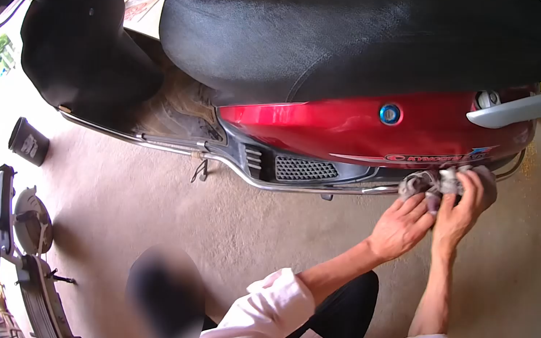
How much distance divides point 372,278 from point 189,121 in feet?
2.277

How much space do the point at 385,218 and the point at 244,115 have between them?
37.1 cm

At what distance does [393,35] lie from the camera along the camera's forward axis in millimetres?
157

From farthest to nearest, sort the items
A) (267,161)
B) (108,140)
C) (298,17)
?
(108,140)
(267,161)
(298,17)

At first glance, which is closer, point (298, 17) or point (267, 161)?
point (298, 17)

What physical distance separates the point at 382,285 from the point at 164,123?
0.958 m

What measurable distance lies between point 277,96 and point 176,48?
0.682 feet

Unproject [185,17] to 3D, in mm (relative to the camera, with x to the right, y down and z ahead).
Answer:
(-136, -229, 268)

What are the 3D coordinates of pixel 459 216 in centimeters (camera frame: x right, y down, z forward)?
(29.7, 8.4, 25.5)

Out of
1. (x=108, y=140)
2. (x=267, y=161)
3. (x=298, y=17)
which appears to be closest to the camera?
(x=298, y=17)

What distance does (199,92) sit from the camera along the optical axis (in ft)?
2.208

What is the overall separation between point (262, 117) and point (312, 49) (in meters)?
0.286

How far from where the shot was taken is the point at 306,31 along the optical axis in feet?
0.654

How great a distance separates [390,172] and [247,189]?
0.563m

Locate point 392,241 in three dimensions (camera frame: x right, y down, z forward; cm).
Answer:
(20.8, 13.0, 33.0)

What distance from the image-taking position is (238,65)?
0.269 m

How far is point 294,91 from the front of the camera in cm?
25.6

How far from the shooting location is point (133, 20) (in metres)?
1.701

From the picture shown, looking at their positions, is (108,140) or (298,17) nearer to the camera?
(298,17)

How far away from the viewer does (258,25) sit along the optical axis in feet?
0.731

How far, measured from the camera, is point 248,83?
283 millimetres

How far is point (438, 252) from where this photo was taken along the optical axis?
0.283 metres
